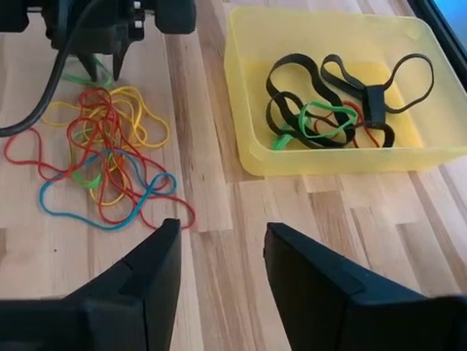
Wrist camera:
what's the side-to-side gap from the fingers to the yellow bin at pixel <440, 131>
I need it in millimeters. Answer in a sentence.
The lateral offset of the yellow bin at pixel <440, 131> from the gripper fingertips is 277 millimeters to the right.

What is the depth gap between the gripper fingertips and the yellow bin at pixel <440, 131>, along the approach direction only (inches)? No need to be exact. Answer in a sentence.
The gripper's remaining advance to be level with the yellow bin at pixel <440, 131> is 11 inches.

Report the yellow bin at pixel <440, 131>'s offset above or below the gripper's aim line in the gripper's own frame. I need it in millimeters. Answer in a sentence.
The up/down move of the end effector in its own frame that lines it up with the yellow bin at pixel <440, 131> is 24 millimeters down.

